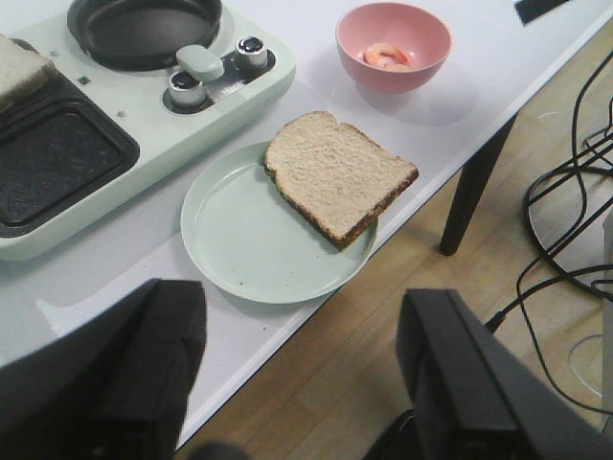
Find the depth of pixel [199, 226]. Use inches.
17.6 inches
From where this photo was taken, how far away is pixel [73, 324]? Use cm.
39.4 centimetres
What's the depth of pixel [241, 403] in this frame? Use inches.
43.2 inches
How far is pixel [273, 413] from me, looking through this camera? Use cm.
108.8 centimetres
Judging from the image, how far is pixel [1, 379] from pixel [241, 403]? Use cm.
111.7 centimetres
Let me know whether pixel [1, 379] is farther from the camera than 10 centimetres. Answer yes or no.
No
